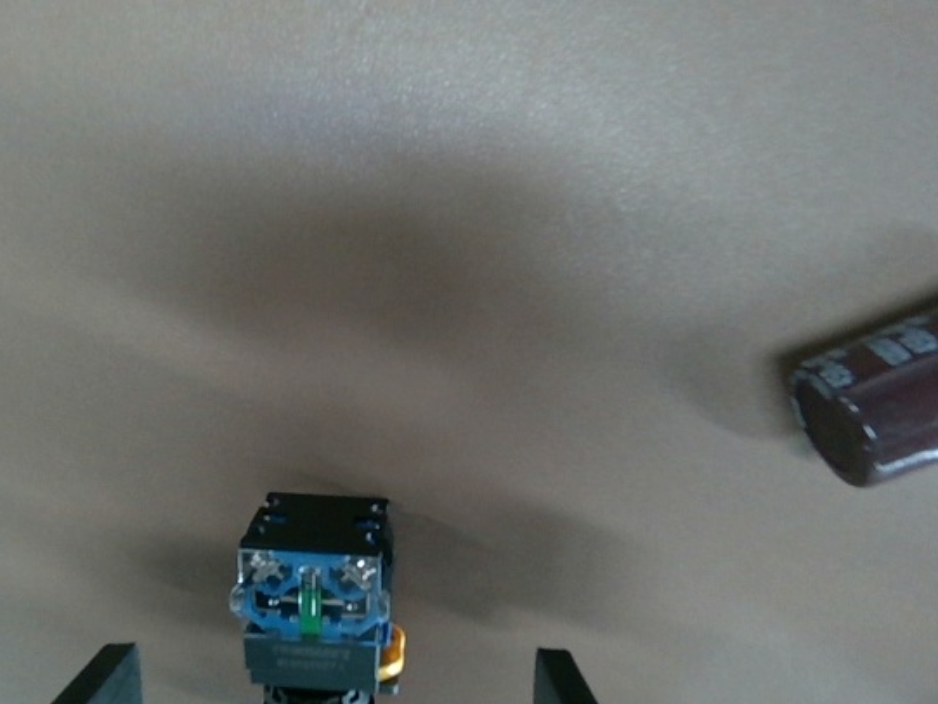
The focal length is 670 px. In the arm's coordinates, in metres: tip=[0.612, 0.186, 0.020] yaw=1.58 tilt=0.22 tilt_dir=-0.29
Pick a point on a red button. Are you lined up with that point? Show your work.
Red button: at (316, 649)
Where the gripper would land: (343, 663)
Error right in the image ≈ -0.005 m
Error up in the image ≈ 0.009 m
Image right, in the arm's axes = (cos(yaw), sin(yaw)) = (cos(1.58), sin(1.58)) = (-0.009, 1.000)
Image up, in the arm's axes = (-sin(yaw), cos(yaw)) = (-1.000, -0.009)
Move = error right × image right + error up × image up = -0.005 × (-0.009, 1.000) + 0.009 × (-1.000, -0.009) = (-0.009, -0.005) m
Target = tip + move = (0.612, 0.186) + (-0.009, -0.005) = (0.603, 0.181) m
Length of the move = √((-0.009)² + (-0.005)²) = 0.010 m
Lined up (within 0.02 m)? 0.010 < 0.02, so yes
